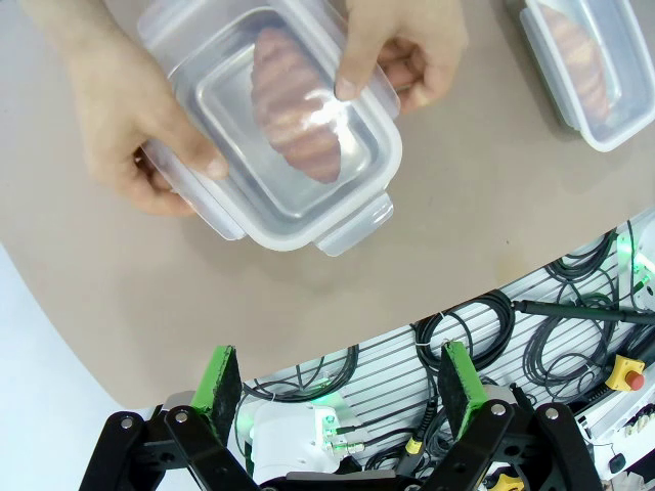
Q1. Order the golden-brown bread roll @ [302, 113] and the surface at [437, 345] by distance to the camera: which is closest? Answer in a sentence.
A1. Looking at the golden-brown bread roll @ [302, 113] and the surface at [437, 345], the camera sits closer to the golden-brown bread roll @ [302, 113].

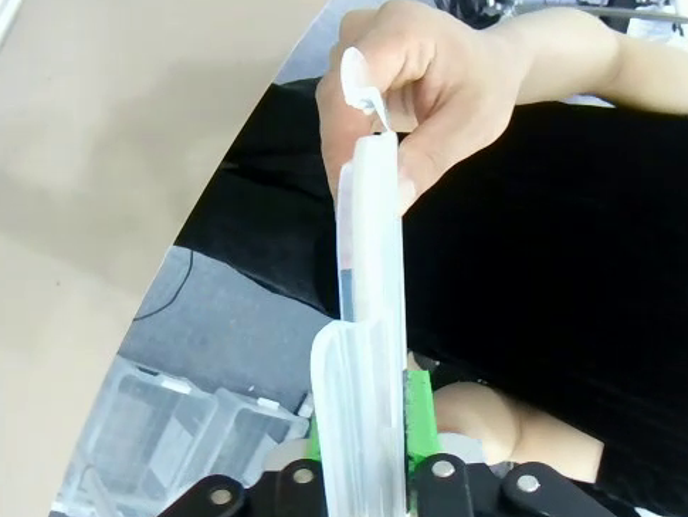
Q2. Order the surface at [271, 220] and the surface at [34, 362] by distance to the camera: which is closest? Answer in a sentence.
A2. Looking at the surface at [271, 220] and the surface at [34, 362], the camera sits closer to the surface at [34, 362].

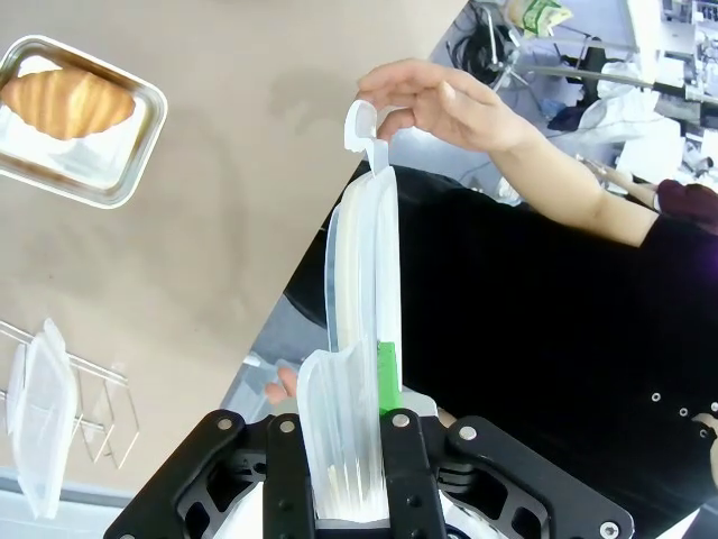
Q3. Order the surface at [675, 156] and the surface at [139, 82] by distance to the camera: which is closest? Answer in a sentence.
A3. Looking at the surface at [675, 156] and the surface at [139, 82], the camera sits closer to the surface at [139, 82].

